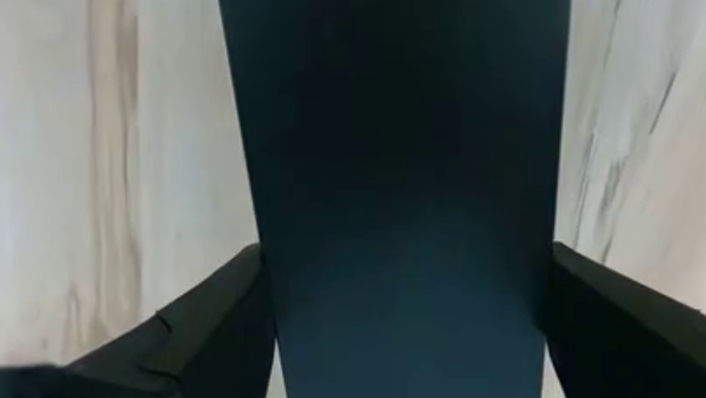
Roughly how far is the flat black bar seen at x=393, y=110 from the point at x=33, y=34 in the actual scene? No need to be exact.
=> About 9 centimetres
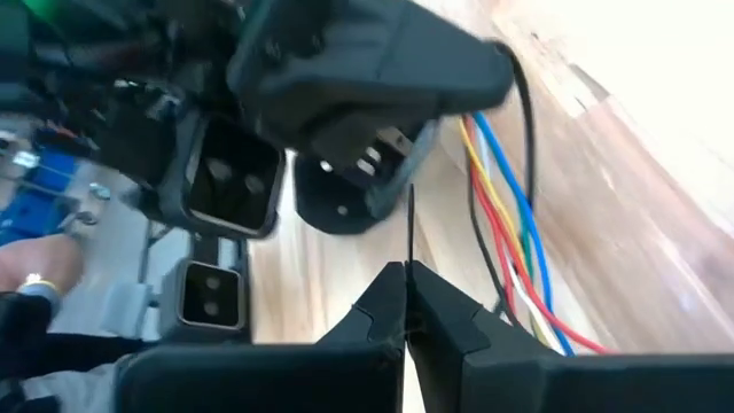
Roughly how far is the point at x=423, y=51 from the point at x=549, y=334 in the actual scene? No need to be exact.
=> About 12 centimetres
